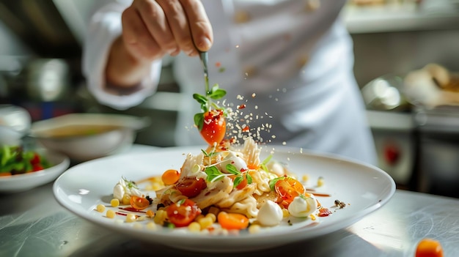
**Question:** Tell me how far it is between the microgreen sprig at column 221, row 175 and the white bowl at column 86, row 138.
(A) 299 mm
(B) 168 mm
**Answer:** A

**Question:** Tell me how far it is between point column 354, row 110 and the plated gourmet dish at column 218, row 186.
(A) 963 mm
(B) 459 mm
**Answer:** B

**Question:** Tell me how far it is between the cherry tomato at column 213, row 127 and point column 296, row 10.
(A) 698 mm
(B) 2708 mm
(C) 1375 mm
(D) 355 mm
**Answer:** D

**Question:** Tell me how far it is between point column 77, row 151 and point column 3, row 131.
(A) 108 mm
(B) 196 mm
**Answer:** A

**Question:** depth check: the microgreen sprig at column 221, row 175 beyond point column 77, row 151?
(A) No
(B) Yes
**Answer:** A

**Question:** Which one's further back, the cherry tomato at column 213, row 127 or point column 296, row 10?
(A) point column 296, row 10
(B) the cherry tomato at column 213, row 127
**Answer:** A

